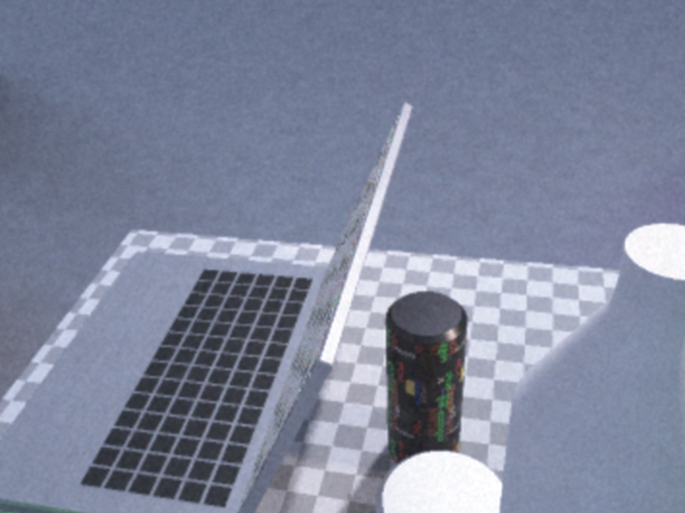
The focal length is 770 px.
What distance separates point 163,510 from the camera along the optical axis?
528 mm

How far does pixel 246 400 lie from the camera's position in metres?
0.609

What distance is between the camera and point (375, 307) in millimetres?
716

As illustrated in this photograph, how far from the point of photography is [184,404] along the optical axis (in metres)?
0.608

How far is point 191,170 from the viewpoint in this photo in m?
2.350

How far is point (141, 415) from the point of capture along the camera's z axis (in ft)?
1.972

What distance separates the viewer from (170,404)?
0.610m
